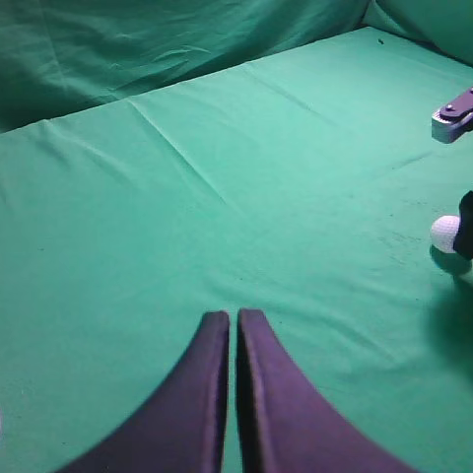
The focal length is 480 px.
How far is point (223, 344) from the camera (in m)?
0.10
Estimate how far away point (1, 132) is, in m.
0.71
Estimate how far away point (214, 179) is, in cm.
61.7
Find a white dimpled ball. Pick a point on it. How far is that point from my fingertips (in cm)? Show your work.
Where the fingertips would meet: pixel (235, 347), depth: about 12.0 cm
White dimpled ball: pixel (444, 229), depth: about 50.6 cm
Ahead = object depth - fingertip depth = 50.6 - 12.0 = 38.6 cm
Right of the fingertips: about 22.4 cm
Down from the fingertips: about -2.2 cm
Straight-line distance = sqrt(ahead^2 + right^2 + down^2) = sqrt(38.6^2 + 22.4^2 + (-2.2)^2) = 44.7 cm
